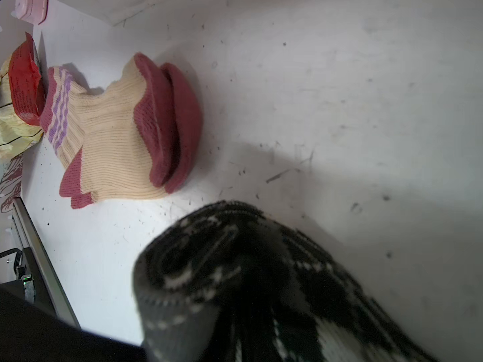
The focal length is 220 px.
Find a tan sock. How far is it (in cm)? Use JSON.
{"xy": [114, 138], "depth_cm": 17.0}
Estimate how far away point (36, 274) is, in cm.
33.9
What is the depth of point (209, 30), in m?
0.118
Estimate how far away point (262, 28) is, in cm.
9.6
